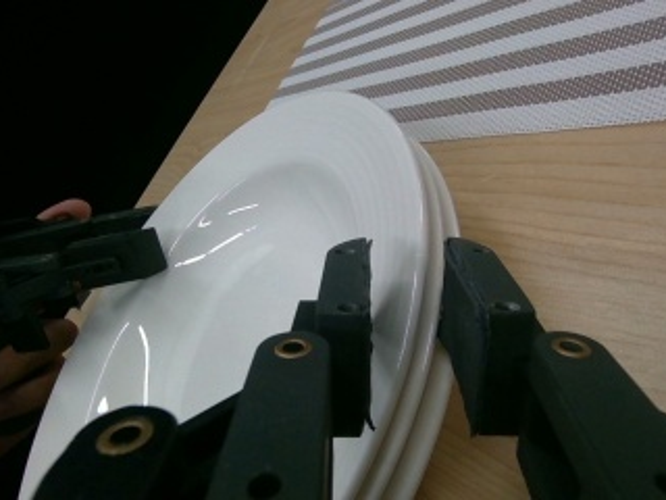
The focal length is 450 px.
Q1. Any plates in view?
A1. Yes.

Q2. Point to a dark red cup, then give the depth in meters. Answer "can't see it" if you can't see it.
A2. can't see it

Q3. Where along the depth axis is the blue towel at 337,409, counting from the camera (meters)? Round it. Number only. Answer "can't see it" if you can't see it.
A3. can't see it

